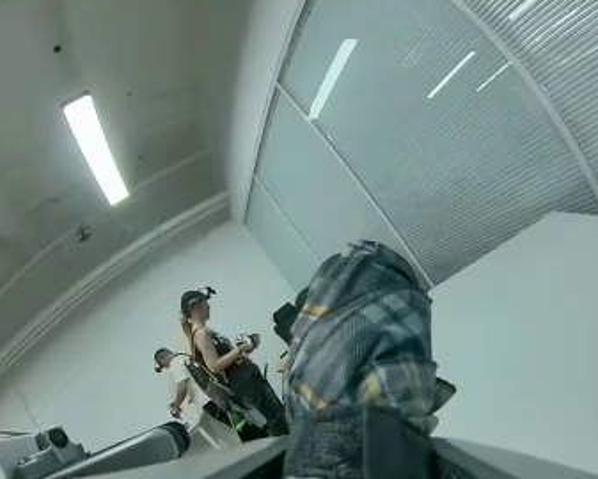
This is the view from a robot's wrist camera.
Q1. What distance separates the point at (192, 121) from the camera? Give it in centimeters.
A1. 331.0 cm.

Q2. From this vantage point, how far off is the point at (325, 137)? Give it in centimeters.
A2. 174.2 cm.

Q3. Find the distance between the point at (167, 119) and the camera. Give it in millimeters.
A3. 3044 mm.

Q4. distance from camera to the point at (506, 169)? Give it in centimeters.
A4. 91.5 cm.

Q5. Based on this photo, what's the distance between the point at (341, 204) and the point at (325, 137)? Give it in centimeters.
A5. 47.8 cm.

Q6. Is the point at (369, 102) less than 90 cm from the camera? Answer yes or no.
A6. No.

